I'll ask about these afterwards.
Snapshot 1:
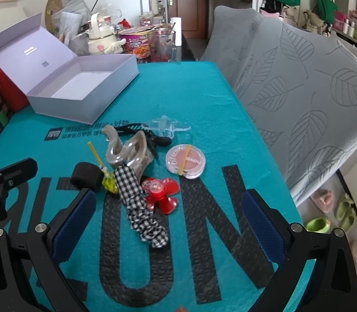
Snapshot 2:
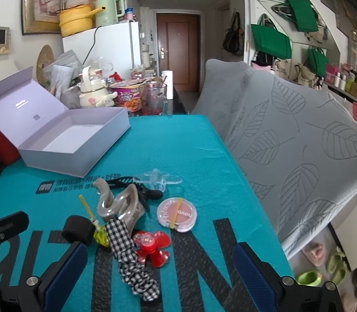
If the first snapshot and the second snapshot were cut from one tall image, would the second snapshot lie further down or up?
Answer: Up
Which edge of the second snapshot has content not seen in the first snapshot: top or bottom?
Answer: Top
